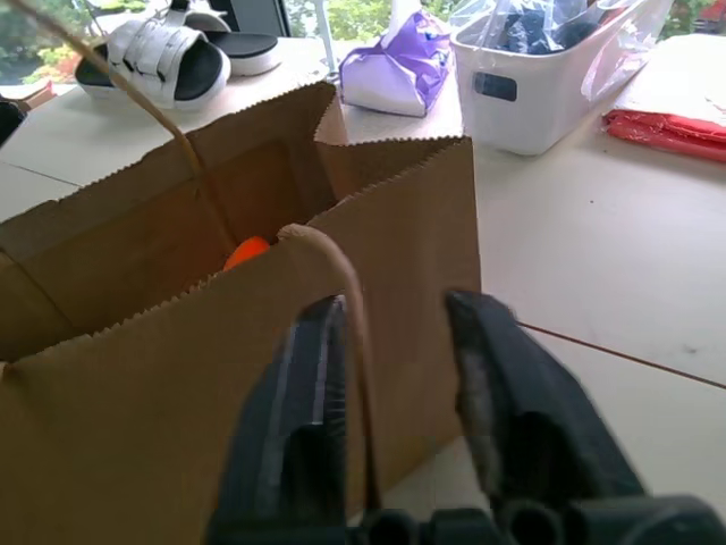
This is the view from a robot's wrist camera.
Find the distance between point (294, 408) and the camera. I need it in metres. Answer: approx. 0.066 m
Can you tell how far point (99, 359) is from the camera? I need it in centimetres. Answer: approx. 11.8 cm
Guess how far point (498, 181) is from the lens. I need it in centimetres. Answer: approx. 38.3 cm
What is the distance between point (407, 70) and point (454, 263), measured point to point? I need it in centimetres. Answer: approx. 36.4 cm
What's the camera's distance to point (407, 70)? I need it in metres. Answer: approx. 0.456 m
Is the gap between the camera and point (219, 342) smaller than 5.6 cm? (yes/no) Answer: no
